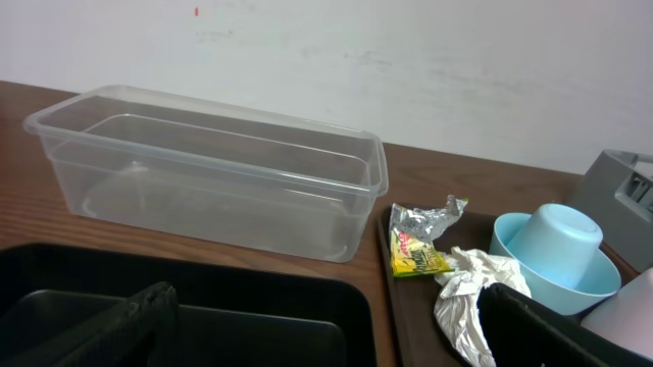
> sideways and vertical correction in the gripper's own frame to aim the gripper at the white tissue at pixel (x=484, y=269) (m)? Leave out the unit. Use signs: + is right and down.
0.146, 0.135
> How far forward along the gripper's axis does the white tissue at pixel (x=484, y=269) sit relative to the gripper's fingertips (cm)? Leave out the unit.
17.2
